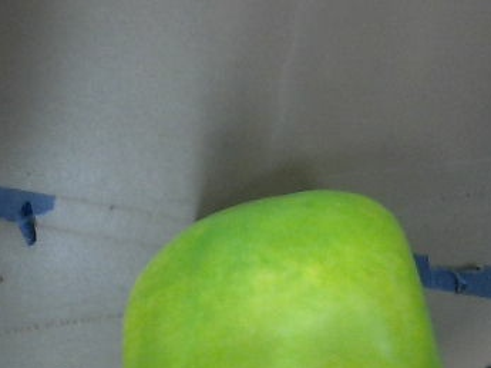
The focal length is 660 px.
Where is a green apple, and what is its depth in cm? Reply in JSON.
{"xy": [281, 354], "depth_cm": 13.2}
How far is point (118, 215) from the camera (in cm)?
19.2
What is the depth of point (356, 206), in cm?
15.7
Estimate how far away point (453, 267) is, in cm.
19.1
